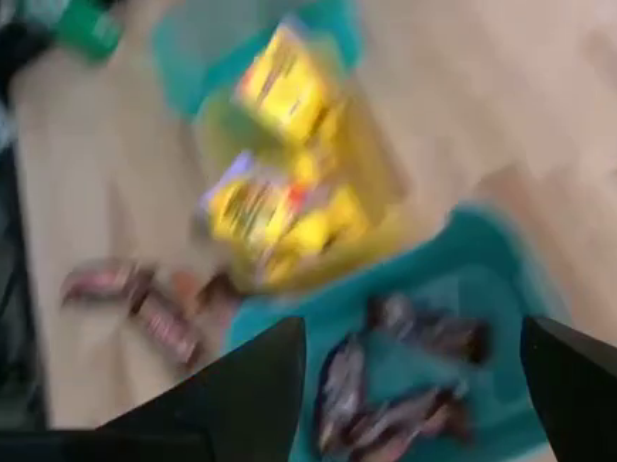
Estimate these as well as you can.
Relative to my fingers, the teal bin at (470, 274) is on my right.
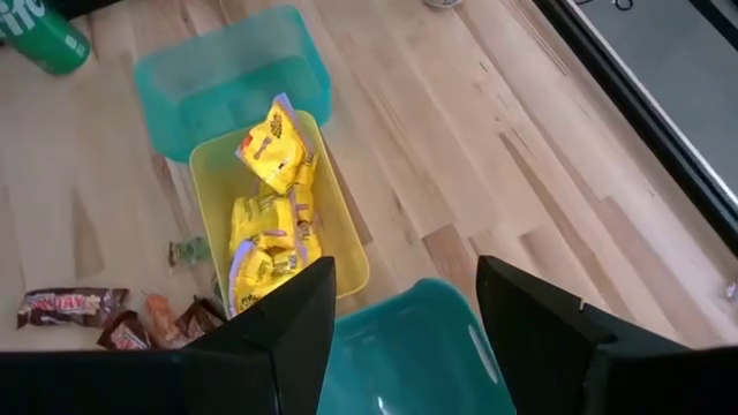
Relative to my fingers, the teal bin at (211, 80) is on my left.
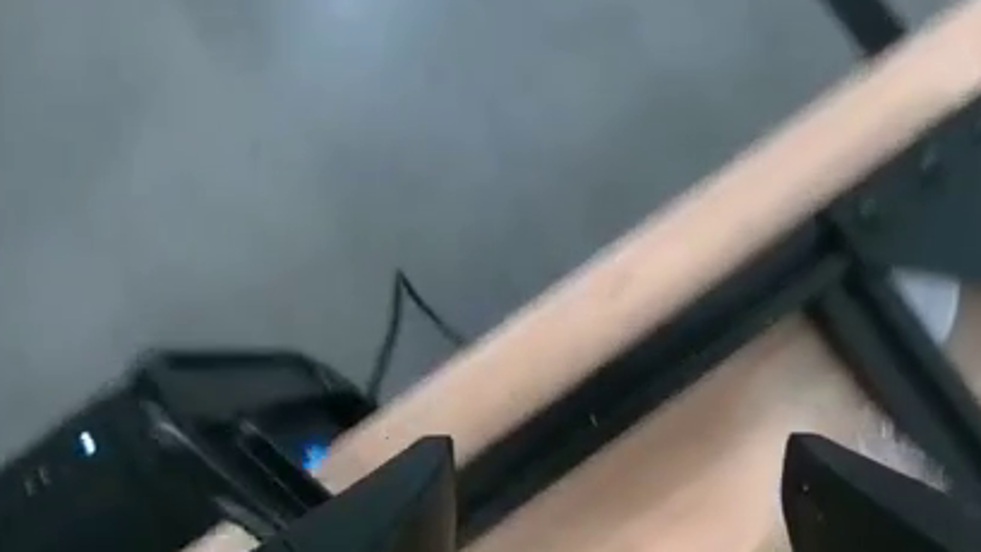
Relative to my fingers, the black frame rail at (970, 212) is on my right.
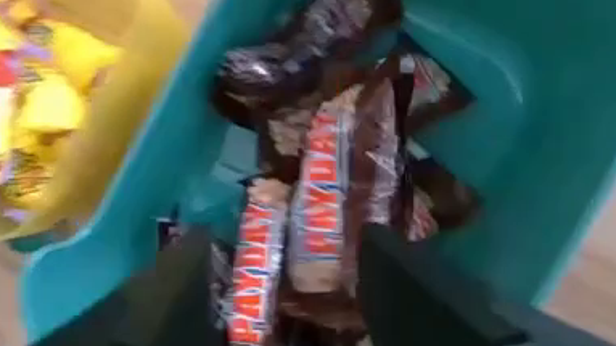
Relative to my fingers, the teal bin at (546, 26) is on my right.
